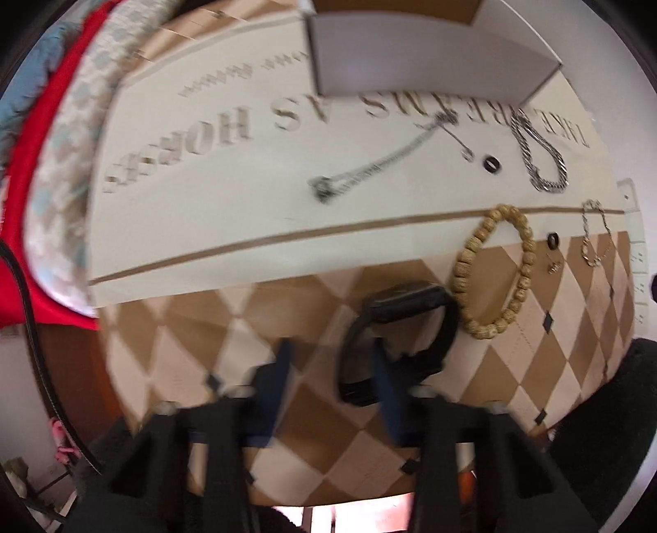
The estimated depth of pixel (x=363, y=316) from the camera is 12 cm.
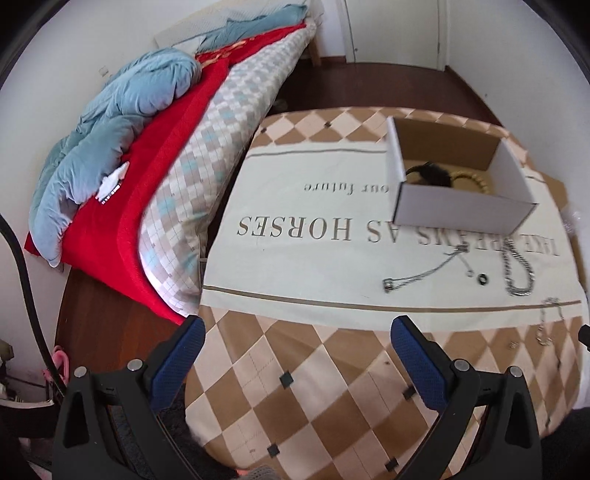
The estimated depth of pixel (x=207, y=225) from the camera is 38 cm.
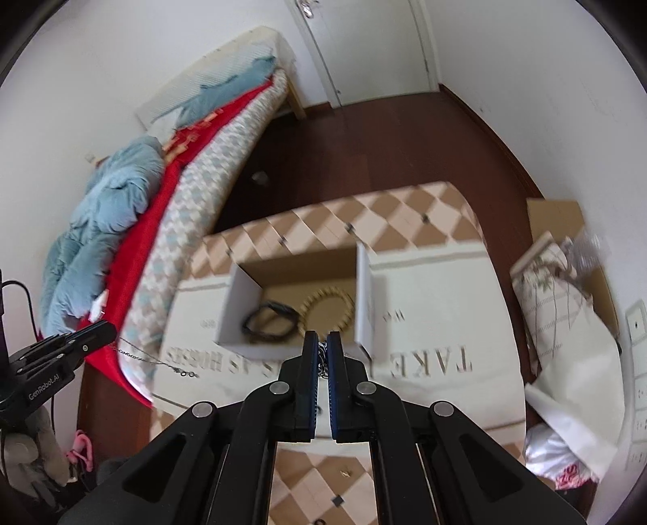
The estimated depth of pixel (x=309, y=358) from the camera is 9 cm.
